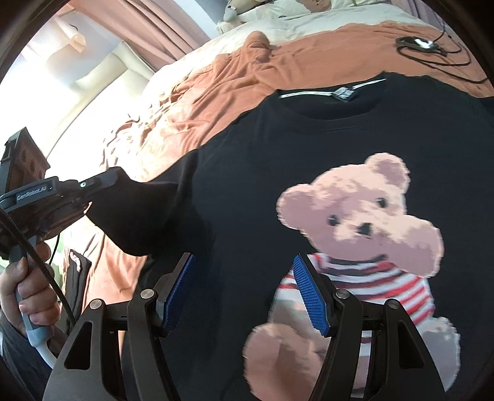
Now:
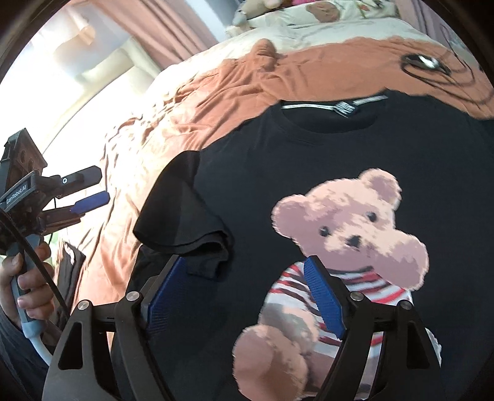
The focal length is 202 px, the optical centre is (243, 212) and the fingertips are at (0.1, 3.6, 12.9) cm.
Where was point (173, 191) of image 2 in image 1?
[174, 190]
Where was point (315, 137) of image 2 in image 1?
[317, 124]
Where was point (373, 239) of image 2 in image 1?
[384, 226]
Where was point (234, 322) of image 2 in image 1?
[244, 320]
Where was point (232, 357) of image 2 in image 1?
[243, 358]
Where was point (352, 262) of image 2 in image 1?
[365, 251]
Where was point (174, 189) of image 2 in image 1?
[175, 188]
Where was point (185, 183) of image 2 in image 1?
[186, 181]
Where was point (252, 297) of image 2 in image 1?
[261, 294]
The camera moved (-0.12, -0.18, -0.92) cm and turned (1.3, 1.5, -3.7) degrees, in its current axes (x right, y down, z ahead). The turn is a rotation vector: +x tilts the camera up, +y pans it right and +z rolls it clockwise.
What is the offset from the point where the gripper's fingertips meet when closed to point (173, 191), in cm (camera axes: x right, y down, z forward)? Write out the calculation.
In image 1: (174, 190)
Lens distortion: small
Corrected for the turn = (174, 190) rotated by (-1.3, -1.5, 3.7) degrees = (170, 190)
Disparity in x = 170 - 173 = -3 px, too small to triangulate
Depth ~ 29.7 cm
Right of the camera ~ -10.8 cm
Down from the camera ~ -3.2 cm
Offset = (right, down, depth) - fingertips = (-10.8, -3.2, 29.7) - (0.1, 3.6, 12.9) = (-10.9, -6.8, 16.8) cm
Would the fingertips close on that exact spot? no
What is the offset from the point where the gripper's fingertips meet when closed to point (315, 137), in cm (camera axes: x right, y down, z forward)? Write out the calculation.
In image 1: (317, 124)
Lens distortion: too large to triangulate
Depth ~ 25.3 cm
Right of the camera ~ 10.0 cm
Down from the camera ~ -10.3 cm
Offset = (right, down, depth) - fingertips = (10.0, -10.3, 25.3) - (0.1, 3.6, 12.9) = (9.9, -13.9, 12.4) cm
Would the fingertips close on that exact spot? no
